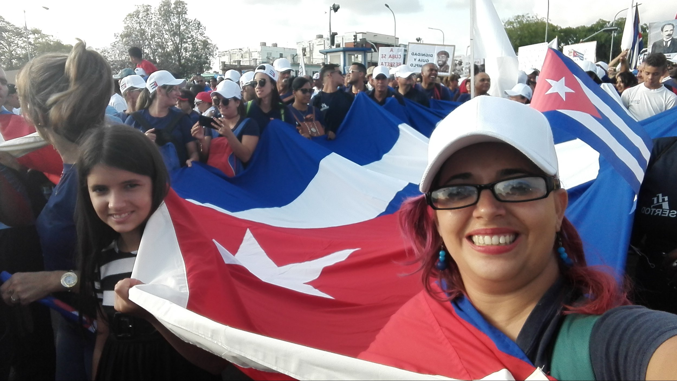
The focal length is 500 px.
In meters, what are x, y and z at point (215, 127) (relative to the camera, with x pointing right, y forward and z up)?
(-1.18, 4.74, 0.60)

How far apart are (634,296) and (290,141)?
3609mm

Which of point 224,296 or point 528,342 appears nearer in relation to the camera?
point 528,342

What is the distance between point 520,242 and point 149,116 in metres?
4.42

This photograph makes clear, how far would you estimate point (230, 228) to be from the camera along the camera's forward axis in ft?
12.1

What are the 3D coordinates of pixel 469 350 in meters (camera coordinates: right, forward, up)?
(0.33, 1.26, -0.40)

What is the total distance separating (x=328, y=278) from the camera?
120 inches

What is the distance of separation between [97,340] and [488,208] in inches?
64.6

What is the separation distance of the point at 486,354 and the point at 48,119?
2.02 m

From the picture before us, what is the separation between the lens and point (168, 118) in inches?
193

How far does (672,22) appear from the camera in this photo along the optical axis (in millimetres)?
13445

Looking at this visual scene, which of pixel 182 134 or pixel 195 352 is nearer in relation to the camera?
pixel 195 352

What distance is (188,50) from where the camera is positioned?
1480 inches

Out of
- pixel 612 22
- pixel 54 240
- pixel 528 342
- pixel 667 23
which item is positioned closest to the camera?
pixel 528 342

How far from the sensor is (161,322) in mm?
1413

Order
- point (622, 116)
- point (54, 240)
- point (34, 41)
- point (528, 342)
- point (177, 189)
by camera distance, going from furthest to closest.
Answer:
point (34, 41) → point (177, 189) → point (622, 116) → point (54, 240) → point (528, 342)

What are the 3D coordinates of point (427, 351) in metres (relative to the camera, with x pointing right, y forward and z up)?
(0.24, 1.33, -0.43)

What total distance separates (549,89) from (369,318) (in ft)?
5.91

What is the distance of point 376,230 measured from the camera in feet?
13.2

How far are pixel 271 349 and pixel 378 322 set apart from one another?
1497 mm

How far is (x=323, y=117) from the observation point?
6.97 m

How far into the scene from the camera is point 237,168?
5.15 metres

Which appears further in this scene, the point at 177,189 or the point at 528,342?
the point at 177,189
